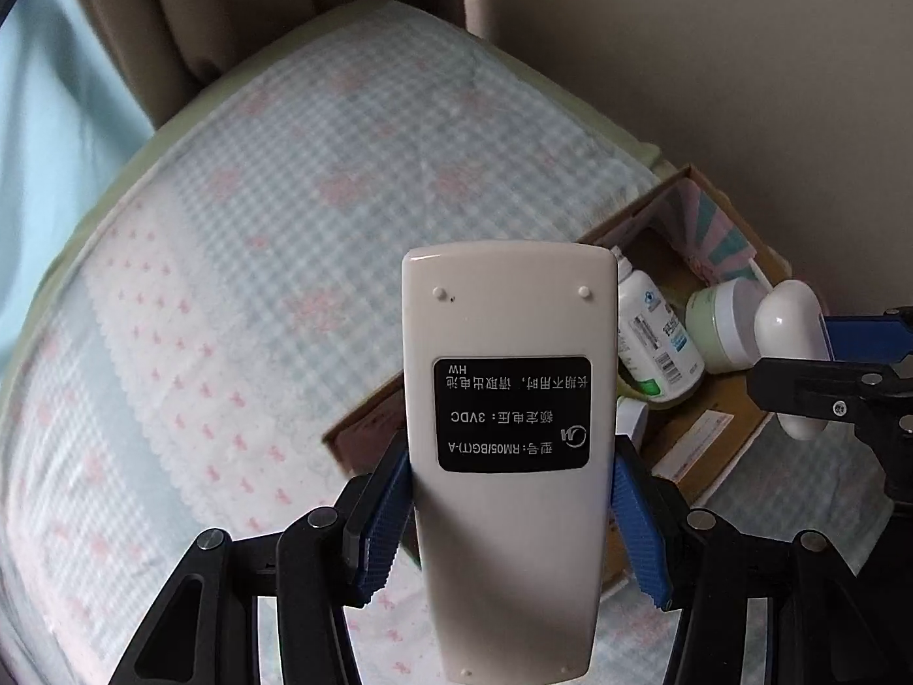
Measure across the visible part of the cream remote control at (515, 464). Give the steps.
Real size ≈ 5.3 cm
Edge pixels: (411, 464), (612, 464)
Size in the image = 612 − 411 = 201 px
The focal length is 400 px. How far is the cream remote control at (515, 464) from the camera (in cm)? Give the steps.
Depth = focal length × real size / size in the image = 400 × 5.3 / 201 = 10.5 cm
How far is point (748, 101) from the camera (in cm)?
37.7
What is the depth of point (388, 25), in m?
0.390
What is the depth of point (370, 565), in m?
0.068
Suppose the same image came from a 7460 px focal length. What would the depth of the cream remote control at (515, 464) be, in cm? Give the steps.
Depth = focal length × real size / size in the image = 7460 × 5.3 / 201 = 196.7 cm
